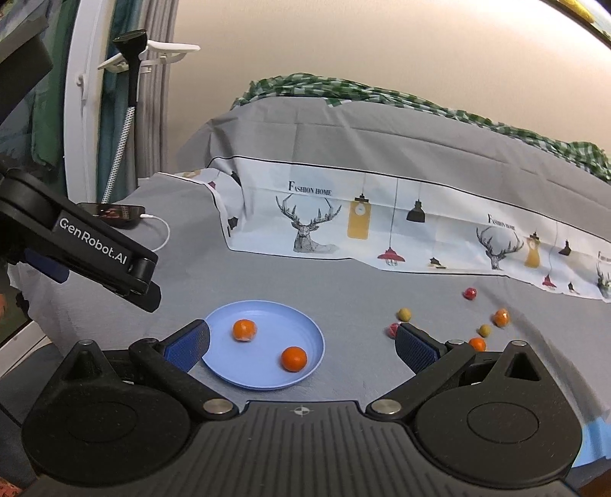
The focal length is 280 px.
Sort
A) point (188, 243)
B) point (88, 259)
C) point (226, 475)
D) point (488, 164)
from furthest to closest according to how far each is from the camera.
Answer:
point (488, 164) → point (188, 243) → point (88, 259) → point (226, 475)

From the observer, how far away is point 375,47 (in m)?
0.783

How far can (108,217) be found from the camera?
40.6 cm

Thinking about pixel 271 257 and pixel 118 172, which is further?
pixel 118 172

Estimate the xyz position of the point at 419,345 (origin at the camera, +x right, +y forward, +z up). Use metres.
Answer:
(0.046, 0.103, -0.036)

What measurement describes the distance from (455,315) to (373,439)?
0.613 meters

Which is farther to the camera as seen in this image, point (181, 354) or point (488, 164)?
point (488, 164)

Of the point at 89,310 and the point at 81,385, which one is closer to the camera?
the point at 81,385

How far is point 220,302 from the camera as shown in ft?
1.711

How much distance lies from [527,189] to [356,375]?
2.634 ft

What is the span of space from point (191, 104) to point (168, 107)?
12.7 centimetres

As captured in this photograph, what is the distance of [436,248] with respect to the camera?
2.590 ft

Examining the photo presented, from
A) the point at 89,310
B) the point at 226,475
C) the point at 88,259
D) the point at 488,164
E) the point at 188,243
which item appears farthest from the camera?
the point at 488,164

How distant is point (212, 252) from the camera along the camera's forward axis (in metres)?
0.654

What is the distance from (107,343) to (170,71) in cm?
115.9

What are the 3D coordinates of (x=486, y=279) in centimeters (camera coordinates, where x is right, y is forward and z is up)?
(51.2, 68.0, -6.5)

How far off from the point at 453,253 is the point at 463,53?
738 mm

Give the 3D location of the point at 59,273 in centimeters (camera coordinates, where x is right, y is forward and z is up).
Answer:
(-17.3, 14.8, -1.2)

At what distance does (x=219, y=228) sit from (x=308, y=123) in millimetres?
405

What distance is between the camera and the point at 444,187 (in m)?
0.745

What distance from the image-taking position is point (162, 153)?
1073 mm

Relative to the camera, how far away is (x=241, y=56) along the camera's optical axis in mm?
874

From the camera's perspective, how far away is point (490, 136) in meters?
0.705
